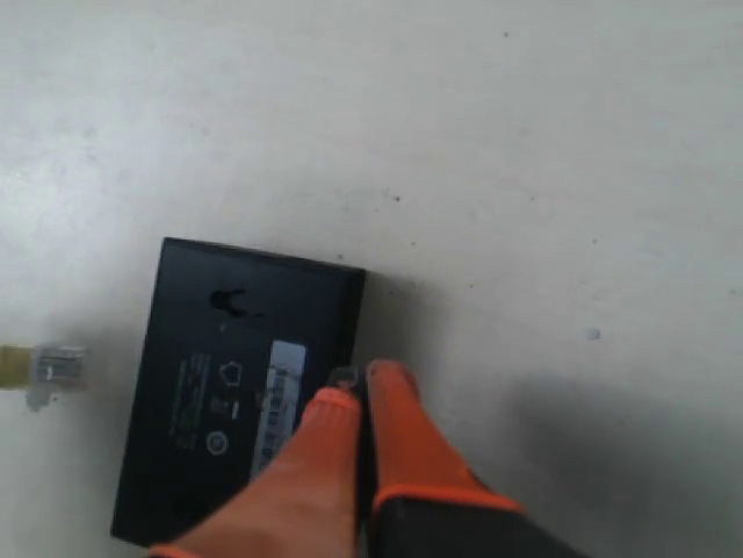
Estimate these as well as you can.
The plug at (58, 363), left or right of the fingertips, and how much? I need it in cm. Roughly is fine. 10 cm to the left
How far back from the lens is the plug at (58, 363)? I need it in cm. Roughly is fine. 18 cm
